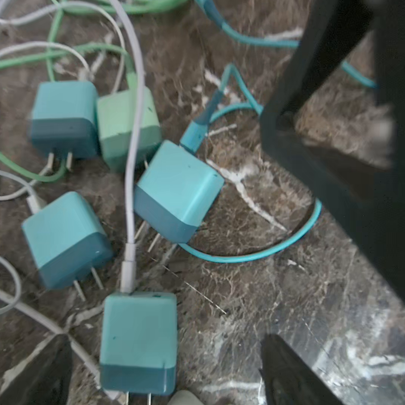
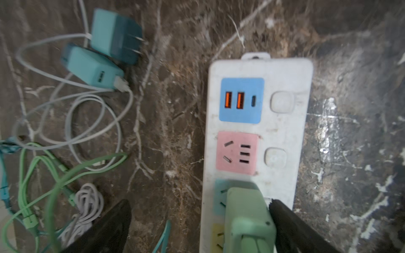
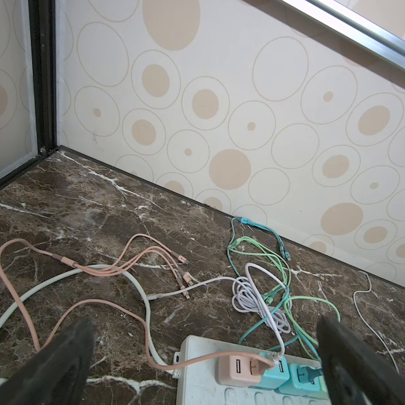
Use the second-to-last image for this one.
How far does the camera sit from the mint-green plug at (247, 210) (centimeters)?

8.6 centimeters

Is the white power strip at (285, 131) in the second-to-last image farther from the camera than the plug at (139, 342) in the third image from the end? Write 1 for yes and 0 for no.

0

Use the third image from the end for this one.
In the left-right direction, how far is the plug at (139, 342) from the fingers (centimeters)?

1.4 centimeters left

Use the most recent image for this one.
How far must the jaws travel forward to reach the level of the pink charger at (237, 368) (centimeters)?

9.1 centimeters

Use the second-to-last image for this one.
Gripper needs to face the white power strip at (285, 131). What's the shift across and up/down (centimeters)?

6.7 centimeters right, 3.5 centimeters up

